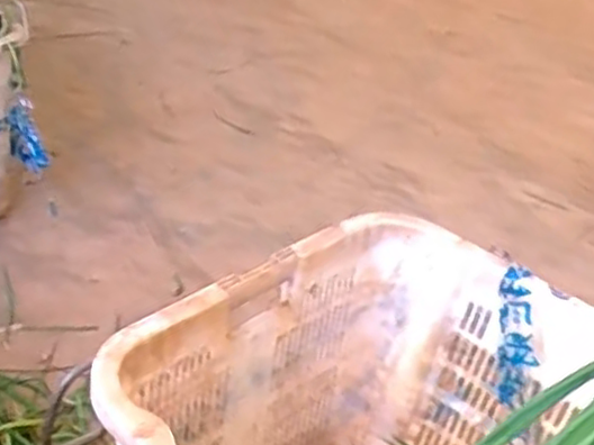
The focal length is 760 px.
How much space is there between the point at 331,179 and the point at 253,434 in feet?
2.27

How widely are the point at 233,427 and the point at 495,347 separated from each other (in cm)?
30.5

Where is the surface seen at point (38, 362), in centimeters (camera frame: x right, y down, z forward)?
(-37.2, 20.3, 105.3)

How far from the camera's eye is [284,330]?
32.85 inches

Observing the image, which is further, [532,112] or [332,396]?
[532,112]

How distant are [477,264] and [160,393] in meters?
0.38

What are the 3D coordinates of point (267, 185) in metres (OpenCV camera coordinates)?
(-0.058, -0.069, 1.440)

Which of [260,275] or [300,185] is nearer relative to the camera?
[260,275]

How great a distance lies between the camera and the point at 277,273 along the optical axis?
2.535ft

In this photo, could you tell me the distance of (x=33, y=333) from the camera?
1109mm

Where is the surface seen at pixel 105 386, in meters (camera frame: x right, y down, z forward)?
(-0.153, 0.131, 0.589)

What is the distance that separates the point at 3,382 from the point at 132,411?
516mm

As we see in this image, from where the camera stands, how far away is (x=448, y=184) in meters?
1.69

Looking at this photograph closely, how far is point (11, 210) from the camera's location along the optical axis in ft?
4.42

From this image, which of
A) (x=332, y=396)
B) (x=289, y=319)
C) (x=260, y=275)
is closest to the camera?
(x=260, y=275)

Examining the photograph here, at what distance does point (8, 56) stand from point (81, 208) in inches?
12.79

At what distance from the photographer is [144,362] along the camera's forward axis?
0.66m

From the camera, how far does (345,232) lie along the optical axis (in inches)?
33.22

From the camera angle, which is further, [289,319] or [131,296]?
[131,296]

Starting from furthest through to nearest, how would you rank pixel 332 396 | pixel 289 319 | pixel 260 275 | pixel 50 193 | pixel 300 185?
pixel 300 185 → pixel 50 193 → pixel 332 396 → pixel 289 319 → pixel 260 275

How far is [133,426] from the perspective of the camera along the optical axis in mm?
559

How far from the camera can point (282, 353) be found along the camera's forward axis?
0.85m

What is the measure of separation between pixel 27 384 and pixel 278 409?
365mm
